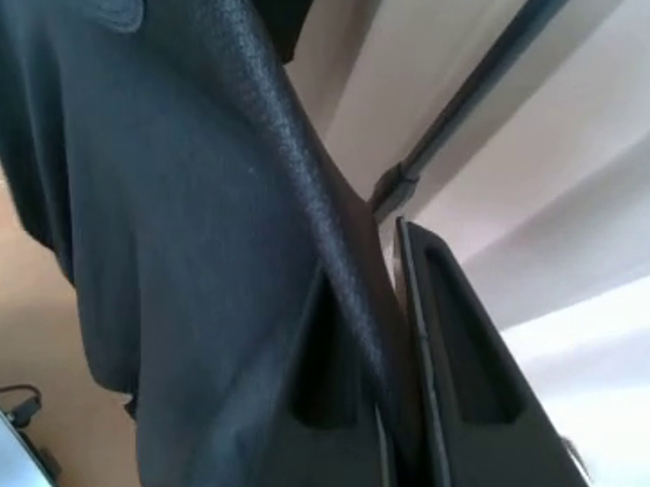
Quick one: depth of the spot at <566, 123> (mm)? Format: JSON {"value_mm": 597}
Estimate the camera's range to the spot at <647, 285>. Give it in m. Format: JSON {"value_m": 0.644}
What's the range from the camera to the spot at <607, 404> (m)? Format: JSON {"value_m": 0.825}
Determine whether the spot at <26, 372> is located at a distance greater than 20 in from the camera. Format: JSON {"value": true}
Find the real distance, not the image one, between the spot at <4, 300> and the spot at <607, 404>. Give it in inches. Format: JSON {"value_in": 42.9}
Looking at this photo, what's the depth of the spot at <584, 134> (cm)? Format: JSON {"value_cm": 59.0}
